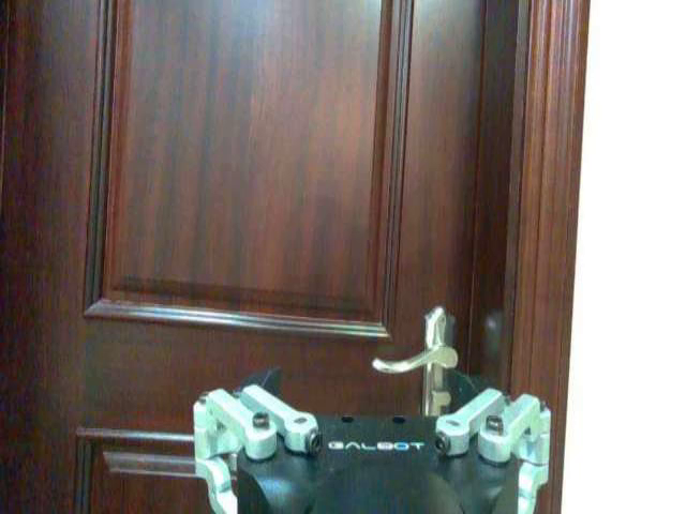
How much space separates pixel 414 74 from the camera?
20.34 inches

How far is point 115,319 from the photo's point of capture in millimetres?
495

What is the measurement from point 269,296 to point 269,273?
0.025 metres

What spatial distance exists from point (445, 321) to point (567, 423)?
0.179m

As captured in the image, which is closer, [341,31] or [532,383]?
[532,383]

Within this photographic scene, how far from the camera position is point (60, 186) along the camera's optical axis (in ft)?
1.626

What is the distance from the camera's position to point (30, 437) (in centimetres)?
49.1

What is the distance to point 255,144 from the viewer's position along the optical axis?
512 mm

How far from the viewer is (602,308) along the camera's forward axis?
451 millimetres

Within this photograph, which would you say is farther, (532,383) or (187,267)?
(187,267)

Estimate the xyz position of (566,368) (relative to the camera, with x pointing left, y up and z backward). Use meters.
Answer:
(-0.255, -0.098, -0.405)

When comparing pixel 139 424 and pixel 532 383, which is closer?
pixel 532 383

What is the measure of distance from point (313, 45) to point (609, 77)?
399 mm

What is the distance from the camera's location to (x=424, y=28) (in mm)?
517

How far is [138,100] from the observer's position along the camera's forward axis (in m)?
0.506

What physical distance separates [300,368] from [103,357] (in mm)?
281

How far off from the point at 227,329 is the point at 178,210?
14.9 centimetres

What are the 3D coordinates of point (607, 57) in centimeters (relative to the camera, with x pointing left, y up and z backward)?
(-33.6, 19.4, -45.2)

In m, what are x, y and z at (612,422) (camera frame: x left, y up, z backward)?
(-0.346, -0.162, -0.454)

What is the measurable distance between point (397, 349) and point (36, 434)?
1.700ft

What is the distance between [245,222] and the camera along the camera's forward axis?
51.1cm
